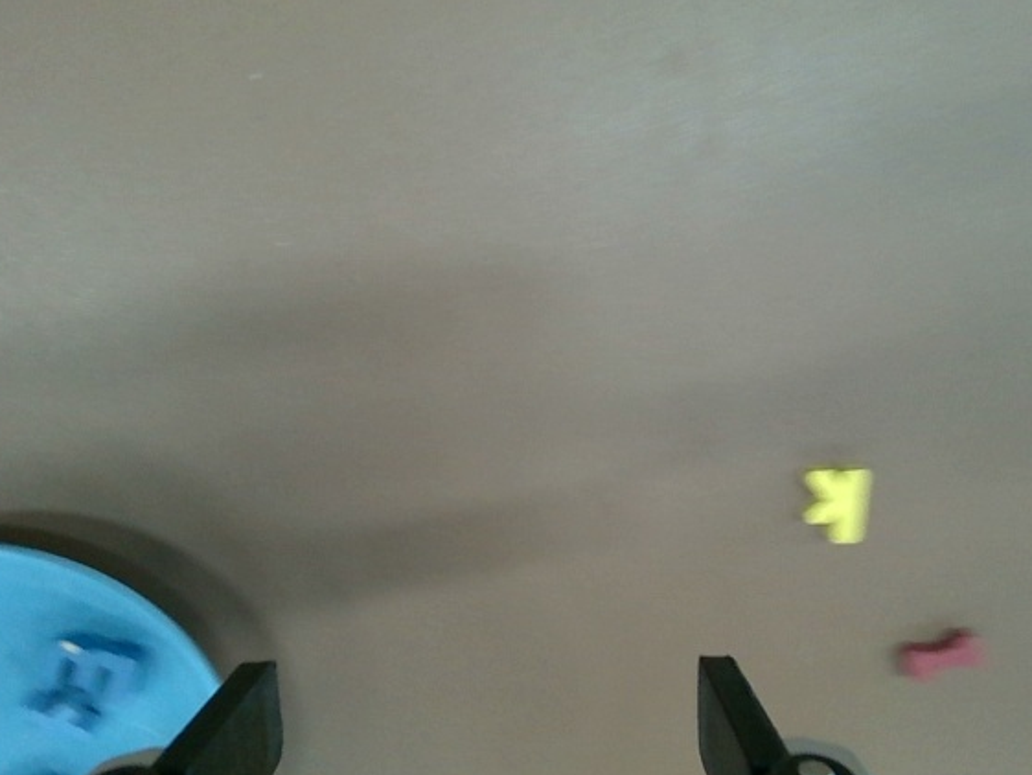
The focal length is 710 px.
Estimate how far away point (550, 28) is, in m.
0.248
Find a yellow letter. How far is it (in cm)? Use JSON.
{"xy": [839, 499], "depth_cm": 29.4}
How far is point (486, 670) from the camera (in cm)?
31.3
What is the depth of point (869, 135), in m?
0.264
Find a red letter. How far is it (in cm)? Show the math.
Pixel: (939, 654)
Opposite edges: (900, 665), (983, 644)
Size in the image = sqrt((983 - 900)^2 + (665 - 644)^2) = 86 px
Real size ≈ 3.8 cm
Depth = focal length * real size / size in the image = 710 * 3.8 / 86 = 31.4 cm
